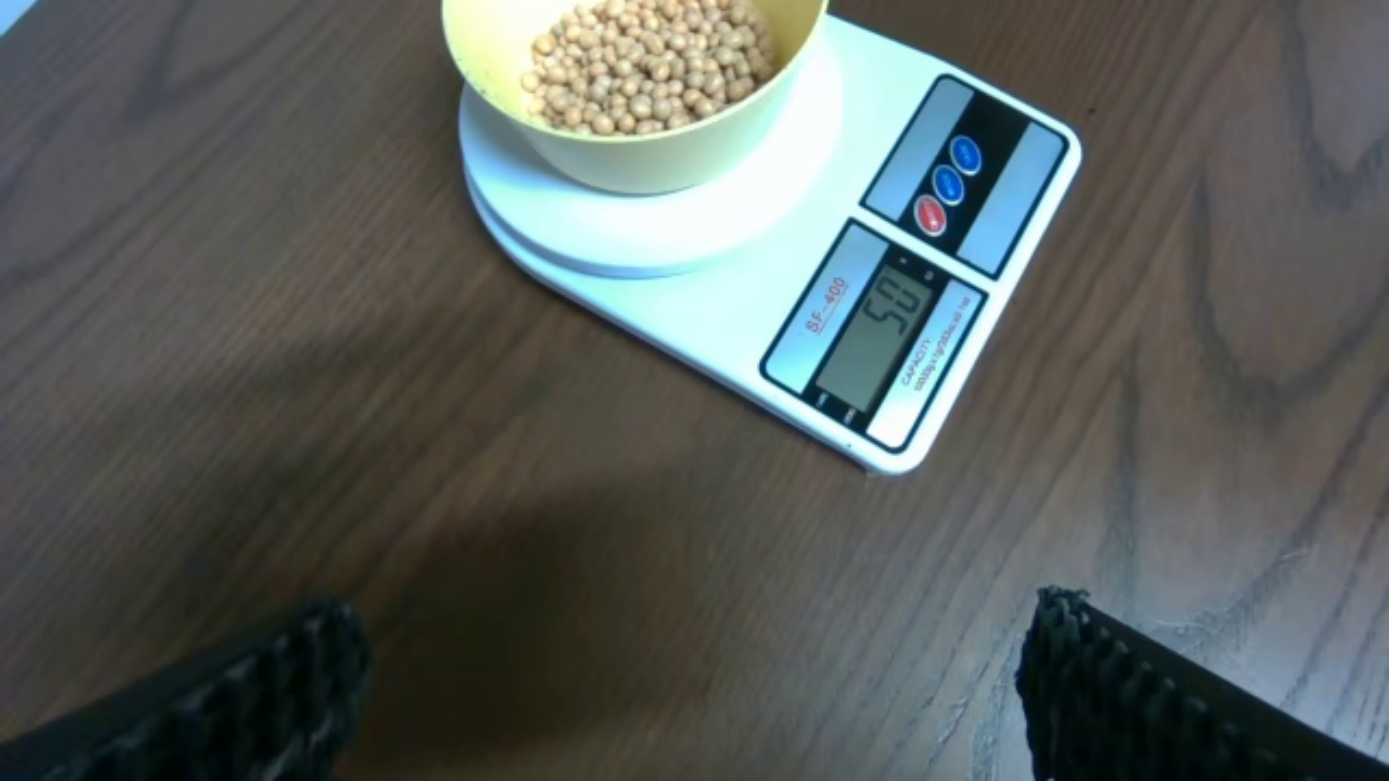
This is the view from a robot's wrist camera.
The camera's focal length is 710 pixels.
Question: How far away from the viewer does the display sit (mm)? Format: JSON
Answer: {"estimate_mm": 243}

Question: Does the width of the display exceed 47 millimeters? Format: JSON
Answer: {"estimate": false}

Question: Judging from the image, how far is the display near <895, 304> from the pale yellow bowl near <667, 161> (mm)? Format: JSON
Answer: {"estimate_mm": 92}

